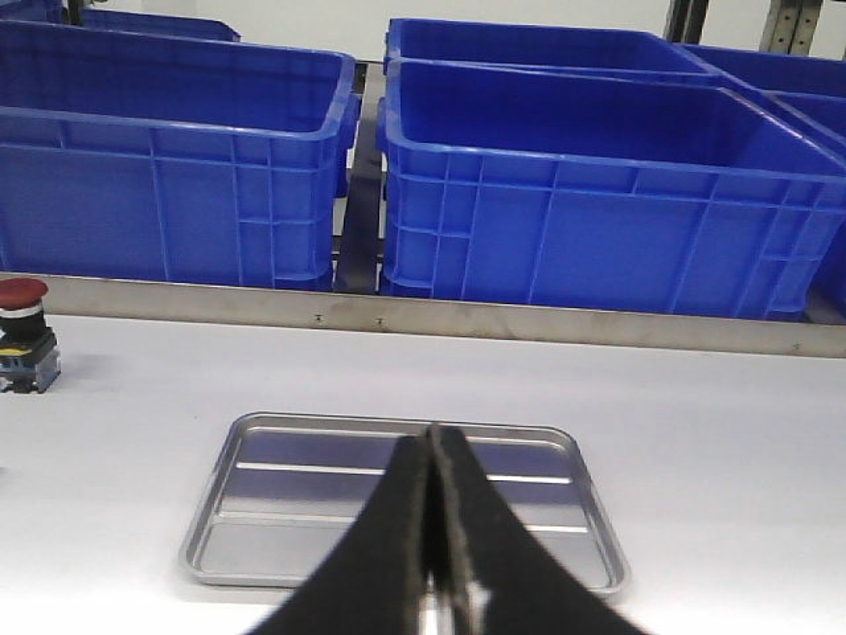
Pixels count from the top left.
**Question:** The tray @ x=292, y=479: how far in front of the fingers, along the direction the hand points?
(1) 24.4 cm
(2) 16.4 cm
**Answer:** (1) 24.4 cm

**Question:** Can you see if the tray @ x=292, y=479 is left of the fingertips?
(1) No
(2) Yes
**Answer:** (2) Yes

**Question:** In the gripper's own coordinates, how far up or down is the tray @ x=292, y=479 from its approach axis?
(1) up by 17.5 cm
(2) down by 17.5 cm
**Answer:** (2) down by 17.5 cm

